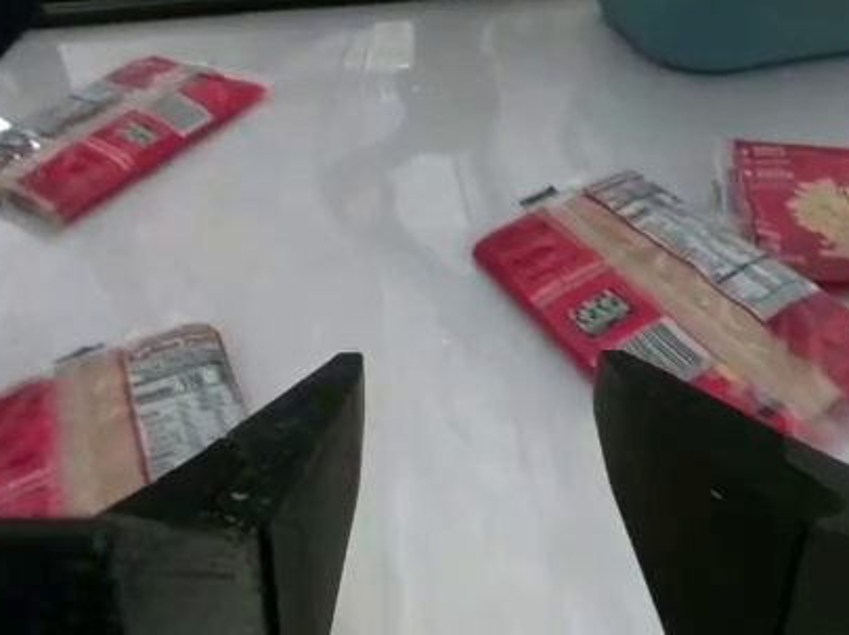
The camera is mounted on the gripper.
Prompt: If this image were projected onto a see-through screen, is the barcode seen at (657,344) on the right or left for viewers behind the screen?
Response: Left.

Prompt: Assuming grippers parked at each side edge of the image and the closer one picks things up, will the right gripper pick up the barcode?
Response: Yes.

